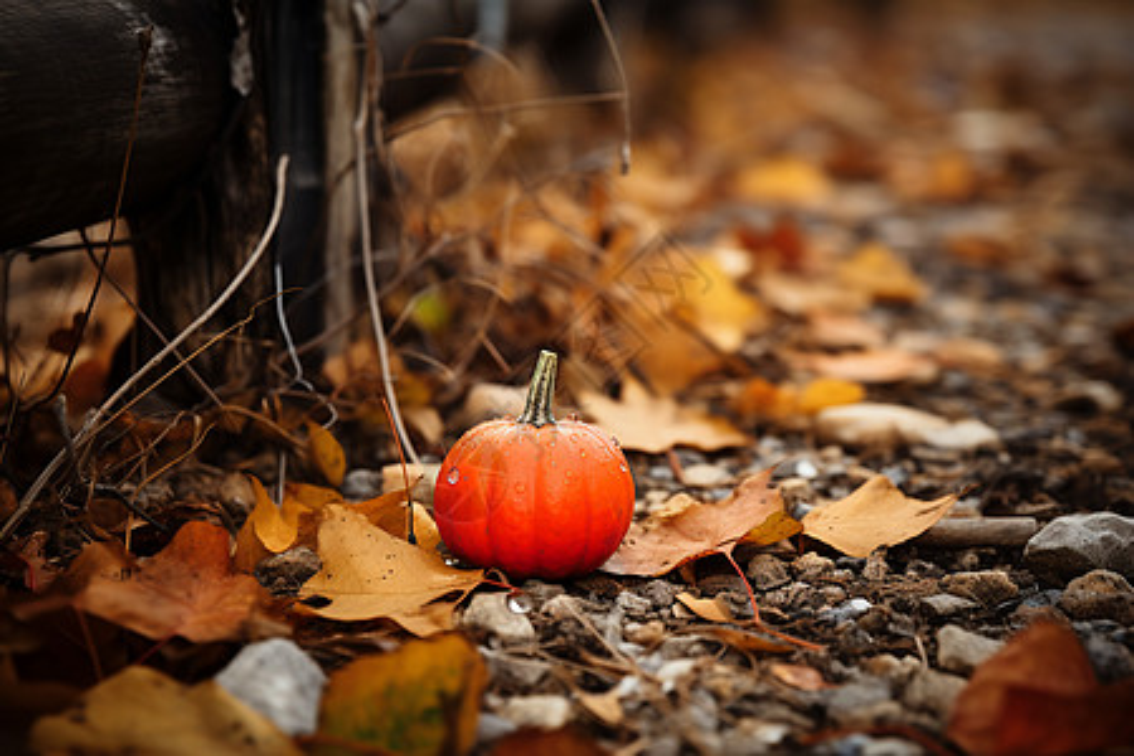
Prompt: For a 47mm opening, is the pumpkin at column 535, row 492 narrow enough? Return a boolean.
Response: False

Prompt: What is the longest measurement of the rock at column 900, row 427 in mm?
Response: 105mm

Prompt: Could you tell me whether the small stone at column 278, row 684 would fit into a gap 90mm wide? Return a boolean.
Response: True

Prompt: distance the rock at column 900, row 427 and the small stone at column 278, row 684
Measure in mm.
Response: 454mm

